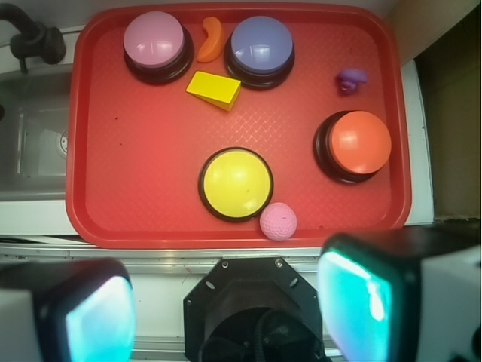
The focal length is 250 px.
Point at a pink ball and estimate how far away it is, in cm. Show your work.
Position in the image: (278, 222)
Opposite edges: (265, 208), (291, 235)
Size in the image = √((291 − 265)² + (235 − 208)²) = 37 px
Real size ≈ 4.1 cm
Depth = focal length × real size / size in the image = 250 × 4.1 / 37 = 27.7 cm
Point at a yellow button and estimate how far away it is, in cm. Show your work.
Position in the image: (236, 183)
Opposite edges: (199, 185), (273, 185)
Size in the image = 273 − 199 = 74 px
Real size ≈ 8.1 cm
Depth = focal length × real size / size in the image = 250 × 8.1 / 74 = 27.4 cm
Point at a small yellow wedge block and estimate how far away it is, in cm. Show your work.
Position in the image: (215, 88)
Opposite edges: (207, 102), (219, 75)
Size in the image = √((219 − 207)² + (102 − 75)²) = 30 px
Real size ≈ 3.3 cm
Depth = focal length × real size / size in the image = 250 × 3.3 / 30 = 27.5 cm
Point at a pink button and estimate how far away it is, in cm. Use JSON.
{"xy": [154, 42], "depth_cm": 27.2}
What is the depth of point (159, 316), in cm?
28.4
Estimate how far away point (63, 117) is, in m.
0.319
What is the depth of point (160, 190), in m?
0.295
